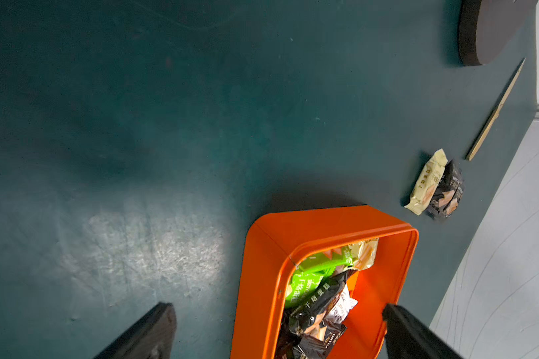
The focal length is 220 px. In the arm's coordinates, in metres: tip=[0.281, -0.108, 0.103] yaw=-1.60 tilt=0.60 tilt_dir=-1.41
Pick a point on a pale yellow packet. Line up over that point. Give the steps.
Pale yellow packet: at (432, 173)
Going straight down, the gripper lands at: (211, 227)
Gap right in the picture ≈ 0.305 m
Gap up in the picture ≈ -0.006 m (measured in the arm's xy plane; from this camera angle, the point appears above the landing spot)
Picture right, in the arm's axes = (cos(yaw), sin(yaw)) = (cos(-1.60), sin(-1.60)) = (-0.029, -1.000)
Picture up, in the arm's axes = (-sin(yaw), cos(yaw)) = (1.000, -0.029)
Move = gap right × picture right + gap up × picture up = 0.305 × (-0.029, -1.000) + (-0.006) × (1.000, -0.029) = (-0.015, -0.305) m
Target = tip + move = (0.281, -0.108) + (-0.015, -0.305) = (0.266, -0.413) m
Distance to move = √((-0.015)² + (-0.305)²) = 0.305 m
Lined up before the move (within 0.02 m)? 0.305 ≥ 0.02, so no
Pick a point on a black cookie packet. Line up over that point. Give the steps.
Black cookie packet: at (449, 191)
Going straight down, the gripper lands at: (211, 227)
Gap right in the picture ≈ 0.361 m
Gap up in the picture ≈ -0.040 m (measured in the arm's xy plane; from this camera angle, the point appears above the landing spot)
Picture right, in the arm's axes = (cos(yaw), sin(yaw)) = (cos(-1.60), sin(-1.60)) = (-0.029, -1.000)
Picture up, in the arm's axes = (-sin(yaw), cos(yaw)) = (1.000, -0.029)
Move = gap right × picture right + gap up × picture up = 0.361 × (-0.029, -1.000) + (-0.040) × (1.000, -0.029) = (-0.050, -0.360) m
Target = tip + move = (0.281, -0.108) + (-0.050, -0.360) = (0.231, -0.468) m
Distance to move = √((-0.050)² + (-0.360)²) = 0.363 m
Lined up before the move (within 0.02 m)? 0.363 ≥ 0.02, so no
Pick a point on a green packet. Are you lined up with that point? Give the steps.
Green packet: at (319, 265)
Going straight down, the gripper lands at: (211, 227)
Gap right in the picture ≈ 0.072 m
Gap up in the picture ≈ -0.037 m
Picture right, in the arm's axes = (cos(yaw), sin(yaw)) = (cos(-1.60), sin(-1.60)) = (-0.029, -1.000)
Picture up, in the arm's axes = (-sin(yaw), cos(yaw)) = (1.000, -0.029)
Move = gap right × picture right + gap up × picture up = 0.072 × (-0.029, -1.000) + (-0.037) × (1.000, -0.029) = (-0.039, -0.071) m
Target = tip + move = (0.281, -0.108) + (-0.039, -0.071) = (0.242, -0.179) m
Distance to move = √((-0.039)² + (-0.071)²) = 0.081 m
Lined up (within 0.02 m)? 0.081 ≥ 0.02, so no
